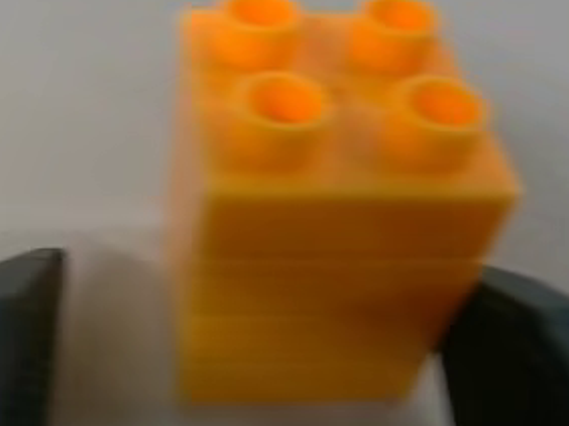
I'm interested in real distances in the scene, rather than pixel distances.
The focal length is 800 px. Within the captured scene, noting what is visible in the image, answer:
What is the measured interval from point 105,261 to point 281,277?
0.031m

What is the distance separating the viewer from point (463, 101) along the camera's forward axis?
0.084m

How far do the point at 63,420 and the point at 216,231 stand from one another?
3.0cm

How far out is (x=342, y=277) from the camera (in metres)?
0.085

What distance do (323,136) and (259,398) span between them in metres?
0.034

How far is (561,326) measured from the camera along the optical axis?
8.1 cm

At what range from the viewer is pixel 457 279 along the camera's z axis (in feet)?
0.290

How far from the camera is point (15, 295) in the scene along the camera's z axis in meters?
0.081

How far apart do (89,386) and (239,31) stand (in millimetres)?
44

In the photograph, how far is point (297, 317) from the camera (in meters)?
0.091

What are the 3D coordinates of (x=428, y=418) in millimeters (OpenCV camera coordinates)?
(17, 25, 97)

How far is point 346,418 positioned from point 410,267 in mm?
21

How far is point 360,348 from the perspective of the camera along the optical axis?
0.097 meters

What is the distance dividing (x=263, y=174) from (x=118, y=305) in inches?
1.31

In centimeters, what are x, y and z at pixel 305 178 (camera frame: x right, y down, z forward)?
(0.2, -0.3, 7.8)

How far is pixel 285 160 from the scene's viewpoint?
0.078 meters

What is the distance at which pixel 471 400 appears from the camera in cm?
9.4

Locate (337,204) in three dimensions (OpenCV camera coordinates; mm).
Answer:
(5, -1, 78)
